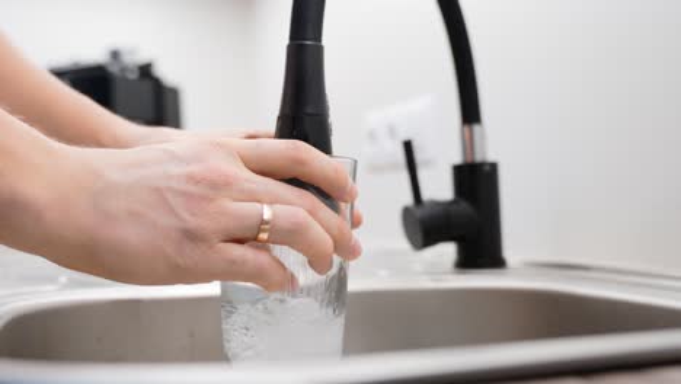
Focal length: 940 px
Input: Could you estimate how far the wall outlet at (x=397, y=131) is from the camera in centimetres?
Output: Roughly 133.2 cm
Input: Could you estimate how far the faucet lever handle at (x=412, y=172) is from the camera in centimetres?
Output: Roughly 92.4 cm
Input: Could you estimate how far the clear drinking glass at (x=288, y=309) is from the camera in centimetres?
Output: Roughly 68.5 cm
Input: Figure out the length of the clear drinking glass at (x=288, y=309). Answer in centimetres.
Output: Roughly 16.8 cm
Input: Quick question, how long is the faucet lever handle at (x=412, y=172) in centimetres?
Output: Roughly 6.4 cm
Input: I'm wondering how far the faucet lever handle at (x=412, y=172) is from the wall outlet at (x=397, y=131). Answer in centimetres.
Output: Roughly 41.3 cm
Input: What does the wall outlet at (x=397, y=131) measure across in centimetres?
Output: Roughly 12.3 cm
